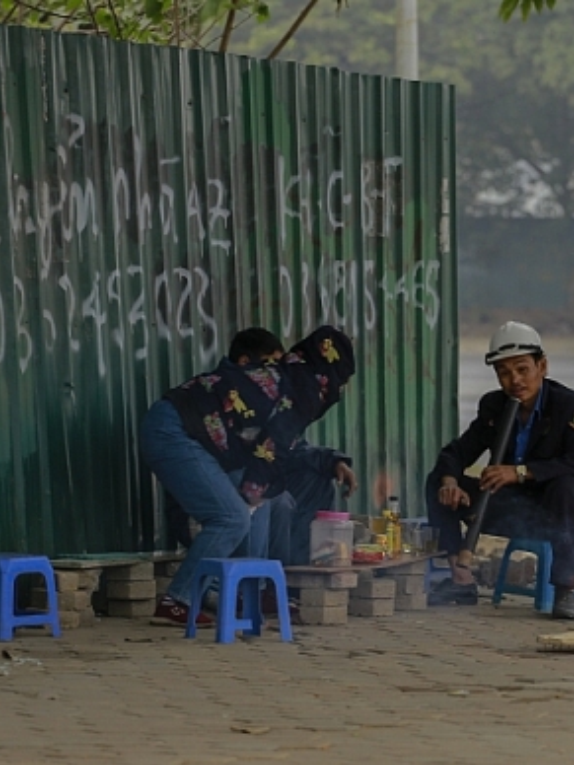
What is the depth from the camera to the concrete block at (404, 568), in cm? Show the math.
Edge pixels: (380, 568), (427, 566)
True size parallel to the image plane ≈ 20.9 cm
Size in pixels = √((427 - 380)² + (568 - 566)²) = 47 px
Focal length ≈ 3980 px
Distance = focal length · true size / size in pixels = 3980 · 20.9 / 47 = 1769.8 cm
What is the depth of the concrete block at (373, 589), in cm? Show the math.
Edge pixels: (350, 592), (395, 591)
True size parallel to the image plane ≈ 19.7 cm
Size in pixels = √((395 - 350)² + (592 - 591)²) = 45 px
Distance = focal length · true size / size in pixels = 3980 · 19.7 / 45 = 1742.4 cm
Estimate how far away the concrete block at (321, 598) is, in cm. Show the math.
Edge pixels: (299, 597), (349, 597)
True size parallel to the image plane ≈ 21.0 cm
Size in pixels = 349 - 299 = 50 px
Distance = focal length · true size / size in pixels = 3980 · 21.0 / 50 = 1671.6 cm
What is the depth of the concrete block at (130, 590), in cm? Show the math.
Edge pixels: (105, 590), (156, 589)
True size parallel to the image plane ≈ 21.7 cm
Size in pixels = √((156 - 105)² + (590 - 589)²) = 51 px
Distance = focal length · true size / size in pixels = 3980 · 21.7 / 51 = 1693.5 cm
